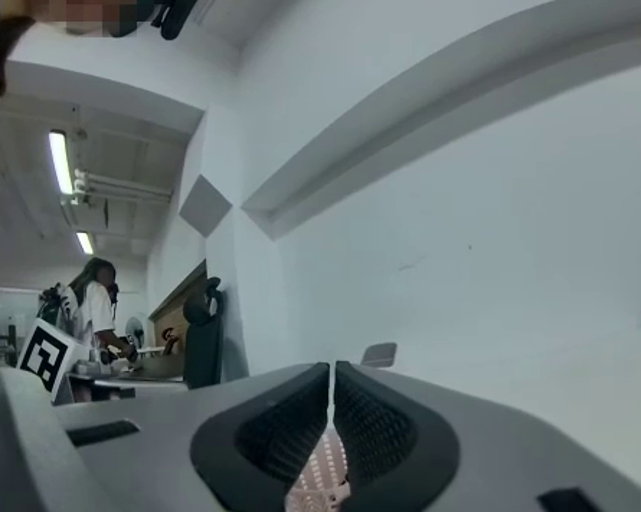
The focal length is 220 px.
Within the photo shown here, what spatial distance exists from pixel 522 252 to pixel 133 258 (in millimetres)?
7207

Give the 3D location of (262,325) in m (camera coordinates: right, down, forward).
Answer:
(-0.241, 0.288, 0.868)

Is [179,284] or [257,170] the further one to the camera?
[179,284]

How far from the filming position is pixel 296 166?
2.566 ft

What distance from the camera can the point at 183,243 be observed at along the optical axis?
76.26 inches

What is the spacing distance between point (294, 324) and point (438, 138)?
0.864m

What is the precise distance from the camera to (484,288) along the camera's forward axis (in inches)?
17.35

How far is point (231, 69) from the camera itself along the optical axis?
1.384 meters

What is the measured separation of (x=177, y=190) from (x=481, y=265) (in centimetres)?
321.1

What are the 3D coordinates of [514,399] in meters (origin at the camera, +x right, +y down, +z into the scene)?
(0.464, 0.350, 0.350)

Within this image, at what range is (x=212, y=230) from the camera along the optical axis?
115.8 centimetres

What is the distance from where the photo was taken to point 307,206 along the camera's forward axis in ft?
2.963

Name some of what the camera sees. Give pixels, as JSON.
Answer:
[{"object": "holder", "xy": [314, 498]}]

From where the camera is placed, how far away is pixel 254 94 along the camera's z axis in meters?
1.066

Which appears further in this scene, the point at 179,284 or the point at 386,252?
the point at 179,284

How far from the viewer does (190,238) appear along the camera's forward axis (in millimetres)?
1753

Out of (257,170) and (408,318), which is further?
(257,170)

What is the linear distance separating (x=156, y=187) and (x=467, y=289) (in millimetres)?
3828
